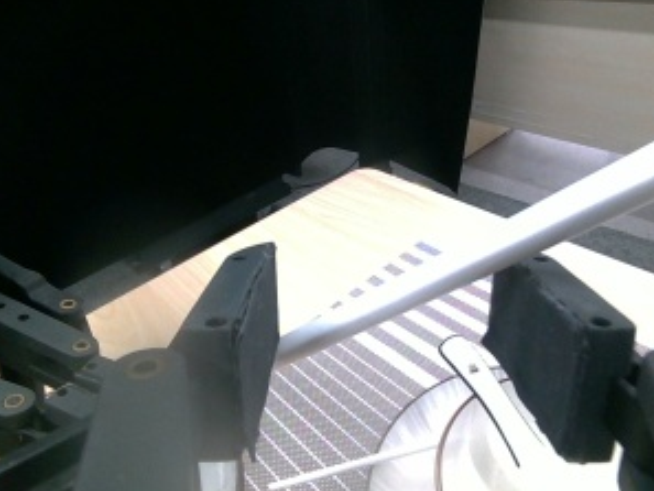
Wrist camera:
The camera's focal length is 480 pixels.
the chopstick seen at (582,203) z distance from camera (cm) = 7
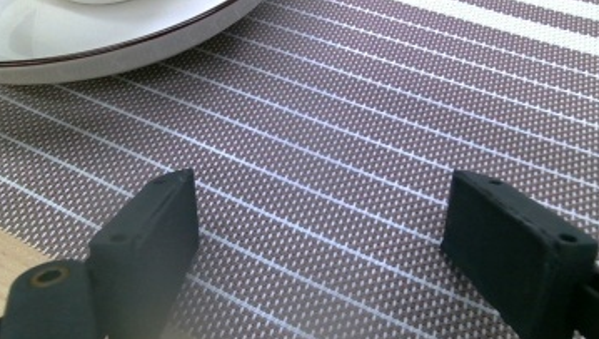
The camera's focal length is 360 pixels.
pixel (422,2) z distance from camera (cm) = 16
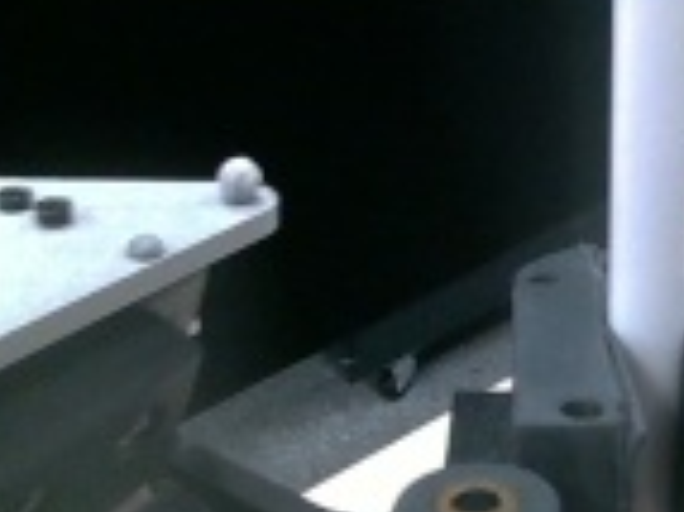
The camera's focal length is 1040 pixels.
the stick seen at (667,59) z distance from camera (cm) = 8
